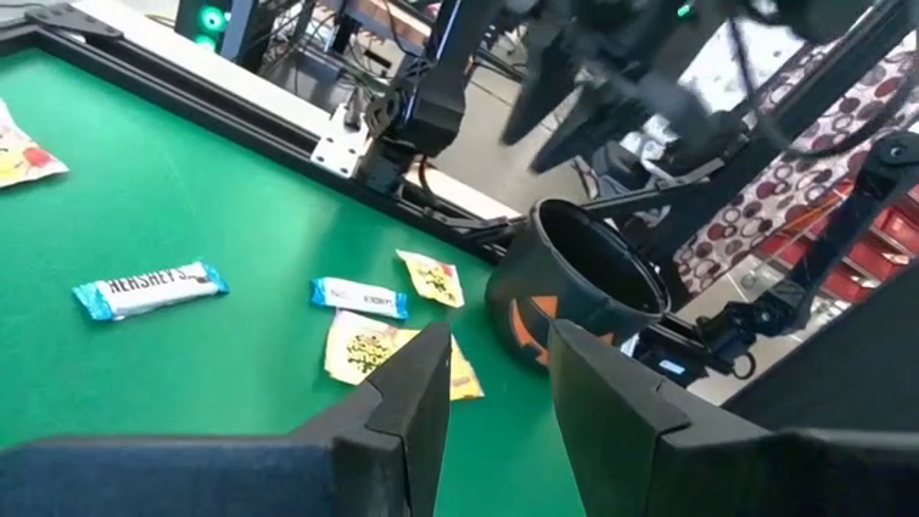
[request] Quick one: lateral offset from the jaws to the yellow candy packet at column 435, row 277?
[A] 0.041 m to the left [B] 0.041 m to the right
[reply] A
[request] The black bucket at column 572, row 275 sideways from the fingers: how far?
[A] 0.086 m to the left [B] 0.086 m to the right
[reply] B
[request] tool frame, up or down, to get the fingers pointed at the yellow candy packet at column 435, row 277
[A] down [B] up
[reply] A
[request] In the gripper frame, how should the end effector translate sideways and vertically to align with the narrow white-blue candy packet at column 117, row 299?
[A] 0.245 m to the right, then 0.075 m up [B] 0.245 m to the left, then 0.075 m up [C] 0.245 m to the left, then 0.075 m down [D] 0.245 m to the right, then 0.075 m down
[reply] C
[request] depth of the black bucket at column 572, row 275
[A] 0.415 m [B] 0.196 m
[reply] A
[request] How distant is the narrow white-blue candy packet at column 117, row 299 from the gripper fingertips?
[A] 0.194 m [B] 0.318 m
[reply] B
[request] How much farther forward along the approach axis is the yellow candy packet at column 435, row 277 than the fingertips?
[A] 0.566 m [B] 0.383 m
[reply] B
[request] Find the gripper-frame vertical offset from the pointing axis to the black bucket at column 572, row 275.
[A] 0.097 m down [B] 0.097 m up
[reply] A
